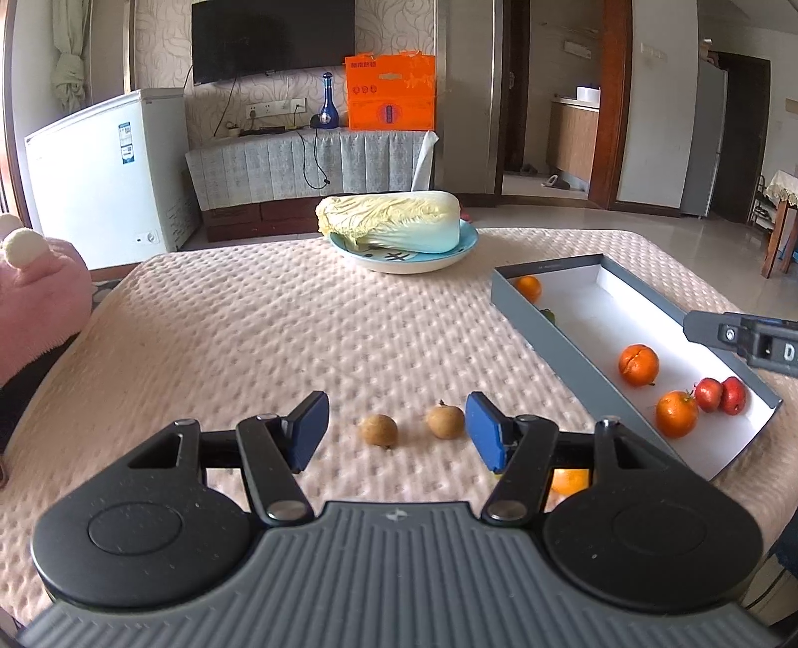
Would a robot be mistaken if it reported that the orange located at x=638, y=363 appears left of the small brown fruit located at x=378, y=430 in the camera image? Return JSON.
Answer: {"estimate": "yes"}
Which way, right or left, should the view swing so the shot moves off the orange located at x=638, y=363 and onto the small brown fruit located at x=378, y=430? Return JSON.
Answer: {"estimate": "left"}
